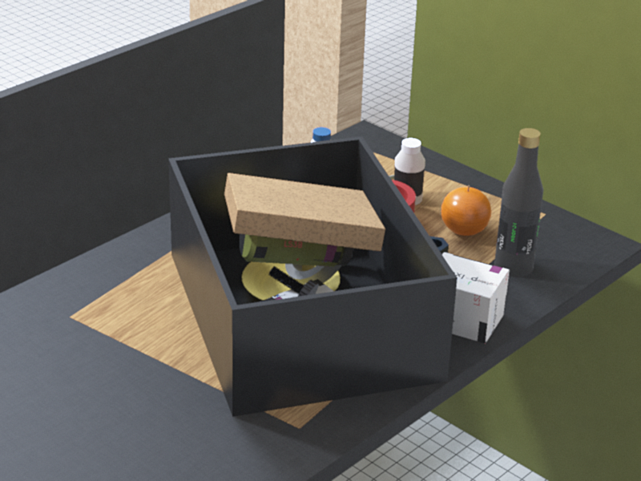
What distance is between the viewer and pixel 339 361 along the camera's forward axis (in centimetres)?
183.9

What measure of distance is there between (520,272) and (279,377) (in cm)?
49.0

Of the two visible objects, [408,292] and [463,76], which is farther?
[463,76]

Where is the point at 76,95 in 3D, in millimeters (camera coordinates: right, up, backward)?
(-402, 238, -2316)

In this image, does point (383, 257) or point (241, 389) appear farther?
point (383, 257)

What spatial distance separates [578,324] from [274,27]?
0.785 meters

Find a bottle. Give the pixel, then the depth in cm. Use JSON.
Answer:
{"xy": [411, 167], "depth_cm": 226.9}

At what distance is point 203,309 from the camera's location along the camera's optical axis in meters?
1.942

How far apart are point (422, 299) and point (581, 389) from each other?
3.003 ft

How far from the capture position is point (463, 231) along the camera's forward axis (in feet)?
7.231

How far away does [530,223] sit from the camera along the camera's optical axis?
2.090 metres

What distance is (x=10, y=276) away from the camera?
7.757ft

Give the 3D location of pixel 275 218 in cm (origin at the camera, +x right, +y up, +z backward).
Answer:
(-6.0, 2.9, -186.4)

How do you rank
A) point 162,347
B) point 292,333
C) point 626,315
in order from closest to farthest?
point 292,333
point 162,347
point 626,315

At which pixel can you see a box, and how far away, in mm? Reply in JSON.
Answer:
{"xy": [302, 212], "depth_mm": 1893}

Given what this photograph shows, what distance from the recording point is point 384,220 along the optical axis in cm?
206.6

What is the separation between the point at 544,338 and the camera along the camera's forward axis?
266.0 centimetres

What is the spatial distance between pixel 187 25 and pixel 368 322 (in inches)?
33.59

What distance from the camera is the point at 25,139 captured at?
2270mm
